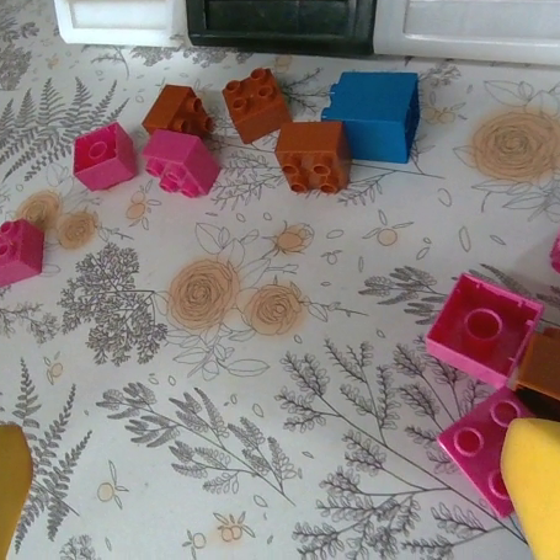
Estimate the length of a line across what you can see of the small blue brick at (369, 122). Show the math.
Actual size ≈ 4.2 cm
Endpoints: (369, 159), (371, 73)
Size in pixels = √((371 − 369)² + (159 − 73)²) = 86 px
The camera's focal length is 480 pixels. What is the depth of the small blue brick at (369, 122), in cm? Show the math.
Distance from the camera = focal length × actual size ÷ size in pixels = 480 × 4.2 ÷ 86 = 23.4 cm
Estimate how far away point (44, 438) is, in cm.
24.4
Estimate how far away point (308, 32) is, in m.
0.268
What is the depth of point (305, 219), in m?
0.252
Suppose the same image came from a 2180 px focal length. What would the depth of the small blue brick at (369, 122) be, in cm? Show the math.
Distance from the camera = focal length × actual size ÷ size in pixels = 2180 × 4.2 ÷ 86 = 106.5 cm
